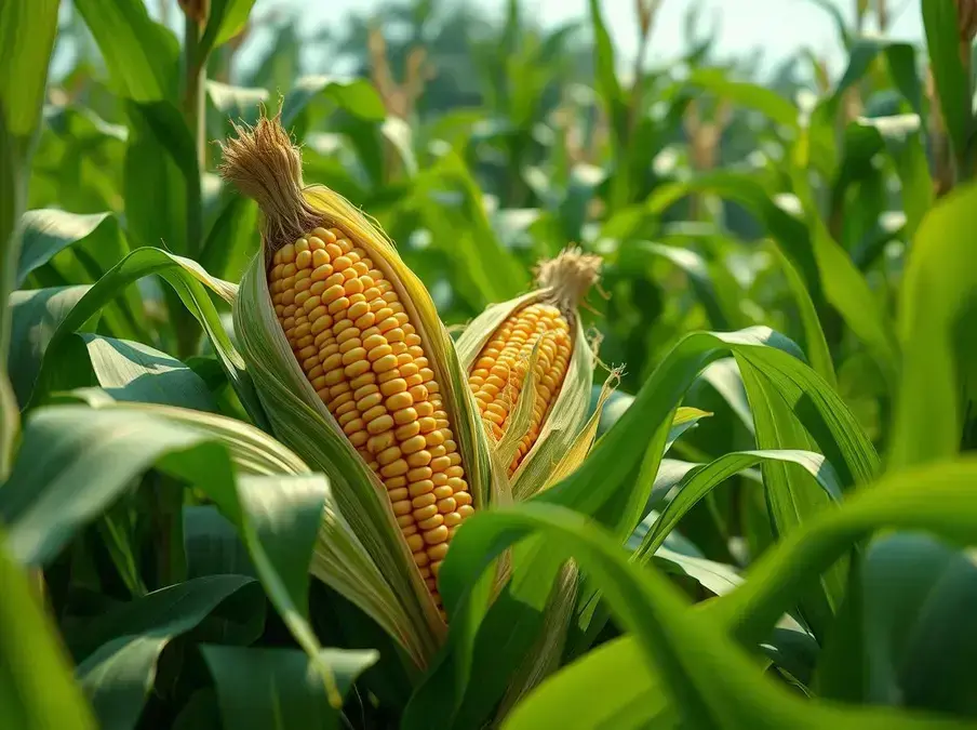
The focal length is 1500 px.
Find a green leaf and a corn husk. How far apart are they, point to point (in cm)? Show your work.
Green leaf: pixel (666, 399), depth ~ 65.5 cm
Corn husk: pixel (329, 434), depth ~ 70.6 cm
Difference across the image ~ 15.3 cm
Depth difference = 70.6 - 65.5 = 5.1 cm
Total distance = sqrt(difference across the image**2 + depth difference**2) = sqrt(15.3**2 + 5.1**2) = 16.1 cm
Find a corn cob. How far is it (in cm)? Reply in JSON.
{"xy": [355, 347], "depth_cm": 71.8}
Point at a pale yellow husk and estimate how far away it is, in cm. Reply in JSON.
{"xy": [563, 413], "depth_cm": 79.2}
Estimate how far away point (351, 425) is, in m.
0.715
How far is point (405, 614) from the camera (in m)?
0.693
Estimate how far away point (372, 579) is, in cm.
68.5
